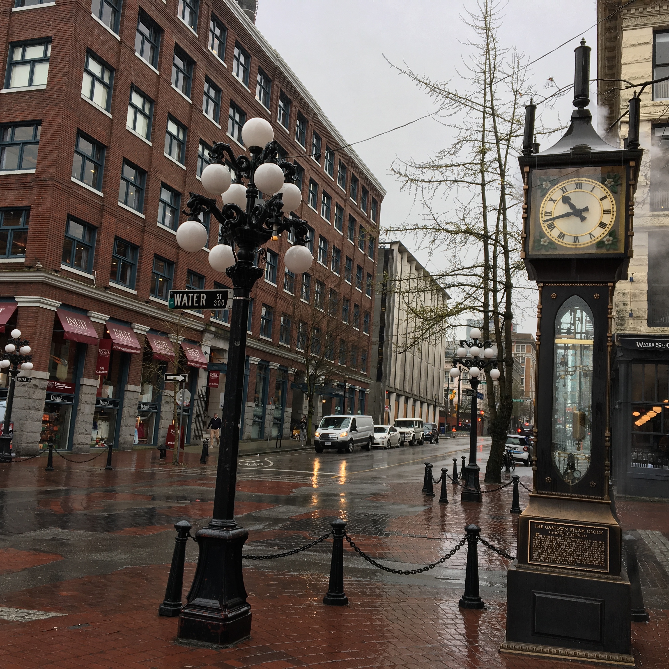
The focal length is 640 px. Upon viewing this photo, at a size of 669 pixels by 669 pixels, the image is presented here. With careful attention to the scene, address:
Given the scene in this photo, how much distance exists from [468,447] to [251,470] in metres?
30.7

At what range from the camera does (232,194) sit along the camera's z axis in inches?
255

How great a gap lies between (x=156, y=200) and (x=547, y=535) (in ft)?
88.4

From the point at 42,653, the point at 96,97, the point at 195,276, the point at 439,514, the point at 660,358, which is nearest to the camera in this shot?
the point at 42,653

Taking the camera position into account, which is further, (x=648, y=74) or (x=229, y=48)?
(x=229, y=48)

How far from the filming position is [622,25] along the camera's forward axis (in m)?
20.2

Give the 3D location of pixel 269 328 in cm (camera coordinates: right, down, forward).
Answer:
(-429, -37, 4231)

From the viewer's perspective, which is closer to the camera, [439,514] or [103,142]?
[439,514]

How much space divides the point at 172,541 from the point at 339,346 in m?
35.4

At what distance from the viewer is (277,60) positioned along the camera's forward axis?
40.9 m

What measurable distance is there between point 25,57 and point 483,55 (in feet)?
57.1

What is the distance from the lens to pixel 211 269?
3403 cm

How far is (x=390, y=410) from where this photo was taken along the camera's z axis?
69.2 m

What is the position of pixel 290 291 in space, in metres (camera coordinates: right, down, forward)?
(-3.03, -2.99, 44.56)

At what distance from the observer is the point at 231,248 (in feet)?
23.6

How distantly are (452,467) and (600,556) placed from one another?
72.6ft

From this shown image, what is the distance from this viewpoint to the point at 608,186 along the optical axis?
6562 millimetres

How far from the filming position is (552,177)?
268 inches

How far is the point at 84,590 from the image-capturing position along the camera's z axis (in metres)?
7.13

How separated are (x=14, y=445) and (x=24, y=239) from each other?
24.5 ft

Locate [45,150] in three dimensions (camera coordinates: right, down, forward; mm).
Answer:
(-10592, -6770, 23531)

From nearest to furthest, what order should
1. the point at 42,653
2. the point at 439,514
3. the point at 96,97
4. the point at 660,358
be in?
the point at 42,653, the point at 439,514, the point at 660,358, the point at 96,97

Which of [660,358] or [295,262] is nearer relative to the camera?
[295,262]
